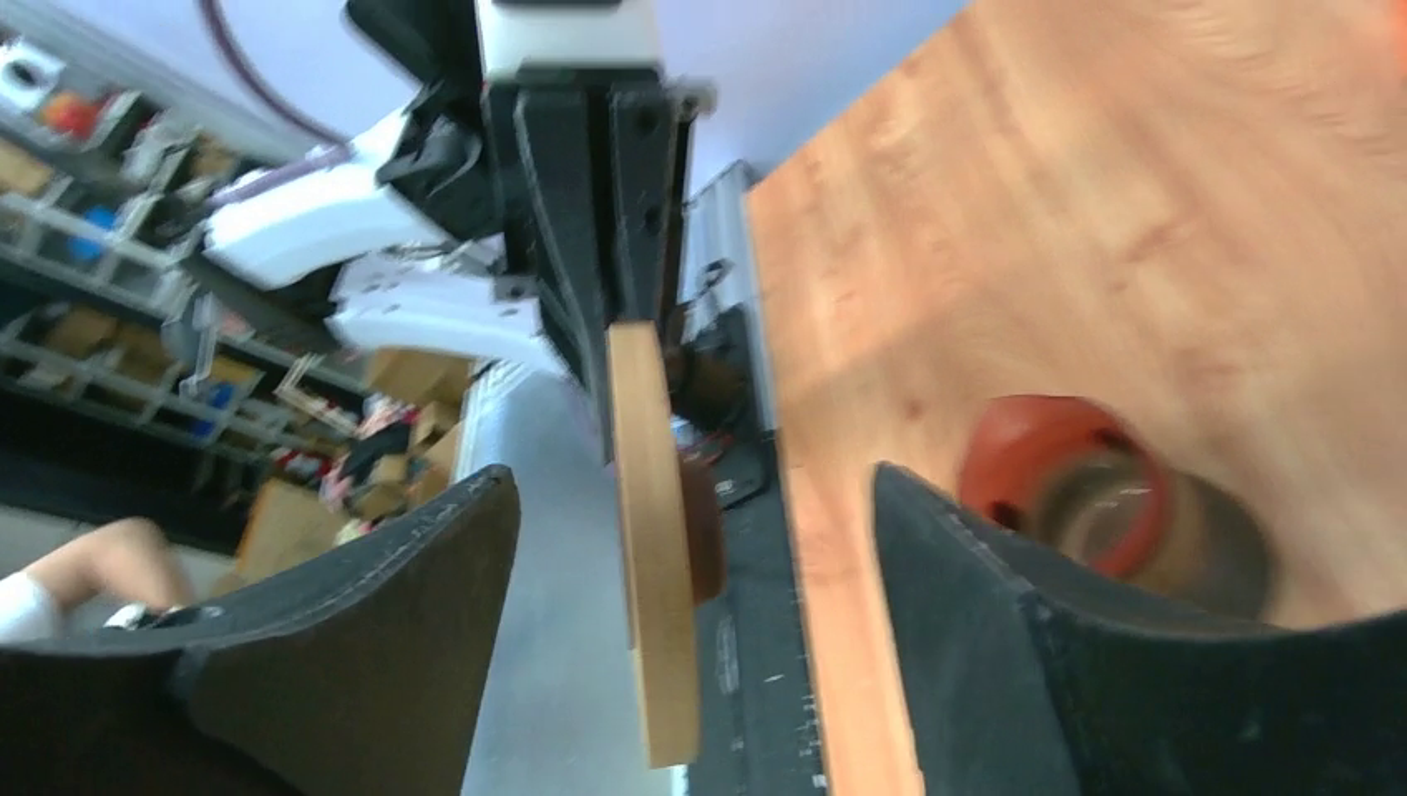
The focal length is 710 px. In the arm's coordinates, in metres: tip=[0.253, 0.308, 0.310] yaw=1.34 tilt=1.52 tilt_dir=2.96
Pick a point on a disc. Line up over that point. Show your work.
Disc: at (647, 451)
Spot straight below the gripper: (667, 480)
Gap right in the image ≈ -0.002 m
Gap up in the image ≈ 0.006 m
Image right, in the arm's axes = (cos(yaw), sin(yaw)) = (cos(1.34), sin(1.34)) = (0.229, 0.973)
Image up, in the arm's axes = (-sin(yaw), cos(yaw)) = (-0.973, 0.229)
Move = gap right × image right + gap up × image up = -0.002 × (0.229, 0.973) + 0.006 × (-0.973, 0.229) = (-0.006, -0.001) m
Target = tip + move = (0.253, 0.308) + (-0.006, -0.001) = (0.247, 0.307) m
Length of the move = √((-0.006)² + (-0.001)²) = 0.006 m
Already lined up (within 0.02 m)? 0.006 < 0.02, so yes
